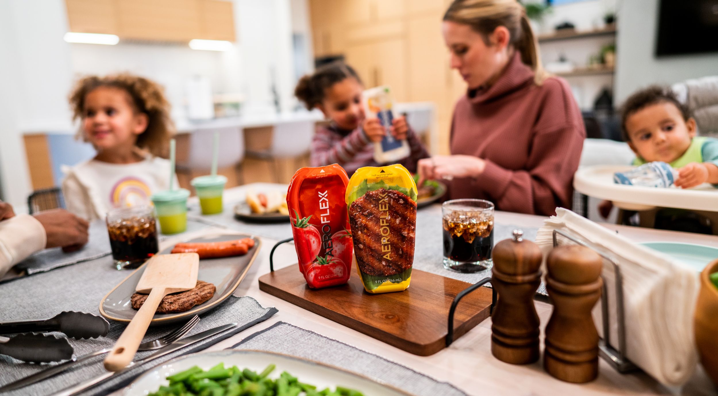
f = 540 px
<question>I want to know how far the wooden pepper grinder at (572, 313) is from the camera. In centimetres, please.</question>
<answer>56.0 centimetres.</answer>
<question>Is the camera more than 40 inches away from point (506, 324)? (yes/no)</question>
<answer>No.</answer>
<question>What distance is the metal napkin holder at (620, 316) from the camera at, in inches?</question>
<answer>22.7 inches.</answer>
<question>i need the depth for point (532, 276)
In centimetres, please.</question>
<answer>58.6 centimetres.</answer>
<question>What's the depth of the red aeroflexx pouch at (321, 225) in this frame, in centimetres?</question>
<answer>80.3 centimetres.</answer>
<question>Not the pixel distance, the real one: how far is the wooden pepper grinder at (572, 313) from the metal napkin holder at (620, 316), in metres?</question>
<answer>0.061 metres.</answer>
